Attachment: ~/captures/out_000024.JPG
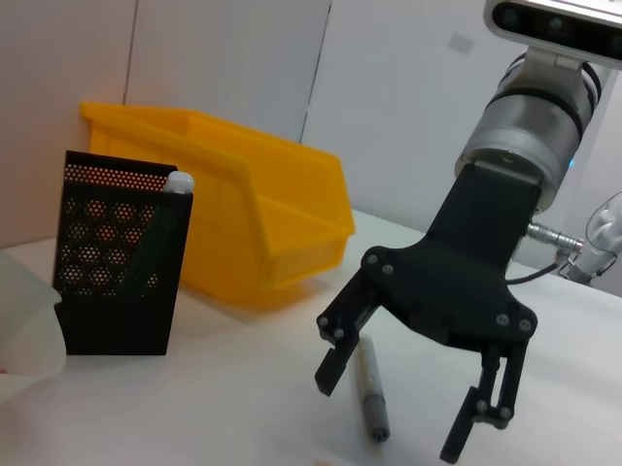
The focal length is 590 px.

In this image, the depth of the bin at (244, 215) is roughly 440 millimeters.
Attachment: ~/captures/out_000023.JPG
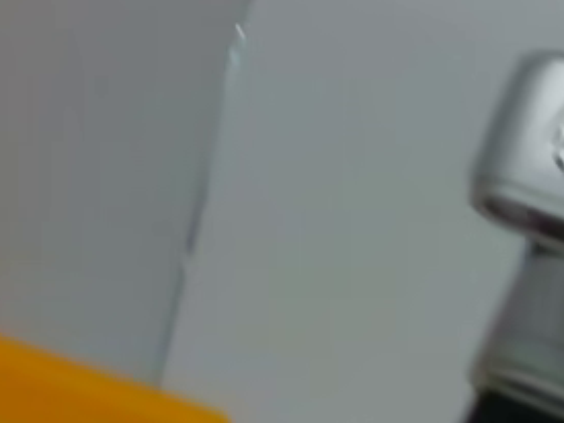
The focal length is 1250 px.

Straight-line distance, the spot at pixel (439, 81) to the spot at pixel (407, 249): 116 millimeters.
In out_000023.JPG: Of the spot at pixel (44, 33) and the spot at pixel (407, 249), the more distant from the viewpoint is the spot at pixel (407, 249).
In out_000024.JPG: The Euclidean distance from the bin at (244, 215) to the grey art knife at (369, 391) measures 158 millimeters.
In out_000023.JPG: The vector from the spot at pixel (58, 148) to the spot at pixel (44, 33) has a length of 71 millimeters.
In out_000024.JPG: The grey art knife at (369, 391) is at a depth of 372 millimeters.
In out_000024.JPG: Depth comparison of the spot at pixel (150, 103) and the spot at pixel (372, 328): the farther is the spot at pixel (150, 103).
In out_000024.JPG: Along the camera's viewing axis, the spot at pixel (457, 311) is 286 millimeters out.
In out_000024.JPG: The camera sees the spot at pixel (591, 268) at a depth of 1978 millimeters.
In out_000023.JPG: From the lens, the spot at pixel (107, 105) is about 767 millimeters away.
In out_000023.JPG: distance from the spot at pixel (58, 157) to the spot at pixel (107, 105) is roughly 56 millimeters
